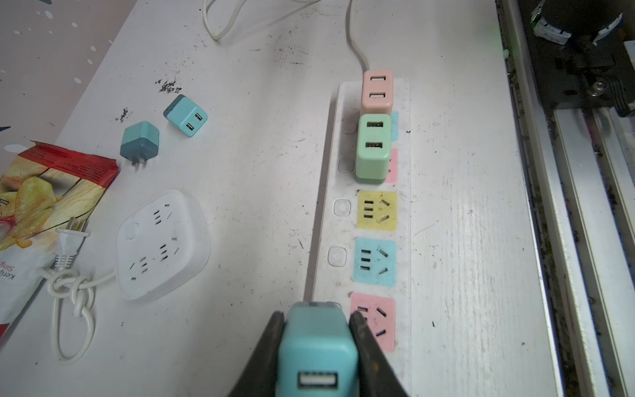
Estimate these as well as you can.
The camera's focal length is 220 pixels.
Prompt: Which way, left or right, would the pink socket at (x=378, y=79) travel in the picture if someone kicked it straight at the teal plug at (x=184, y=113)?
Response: left

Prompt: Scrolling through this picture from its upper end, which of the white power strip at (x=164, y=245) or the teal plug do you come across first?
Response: the teal plug

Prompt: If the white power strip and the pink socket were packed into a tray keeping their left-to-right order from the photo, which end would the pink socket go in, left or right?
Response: right

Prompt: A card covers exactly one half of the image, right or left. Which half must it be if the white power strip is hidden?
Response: left

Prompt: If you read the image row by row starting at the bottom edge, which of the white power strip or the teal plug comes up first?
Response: the white power strip

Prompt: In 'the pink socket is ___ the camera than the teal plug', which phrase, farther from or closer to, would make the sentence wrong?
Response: farther from

